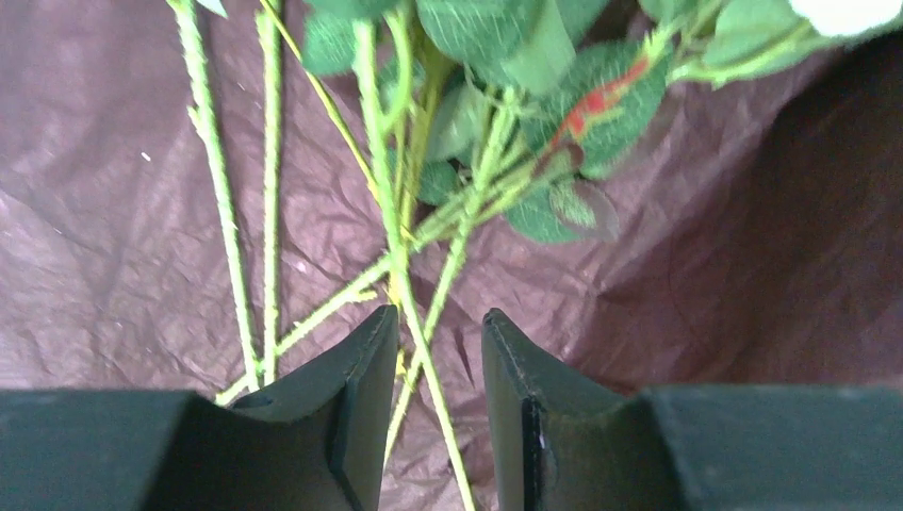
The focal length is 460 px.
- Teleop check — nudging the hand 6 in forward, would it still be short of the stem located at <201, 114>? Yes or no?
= no
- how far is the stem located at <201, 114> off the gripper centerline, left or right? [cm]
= 9.1 left
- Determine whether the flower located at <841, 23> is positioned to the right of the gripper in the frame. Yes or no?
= yes
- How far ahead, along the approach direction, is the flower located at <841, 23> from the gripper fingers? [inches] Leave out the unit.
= 1.4
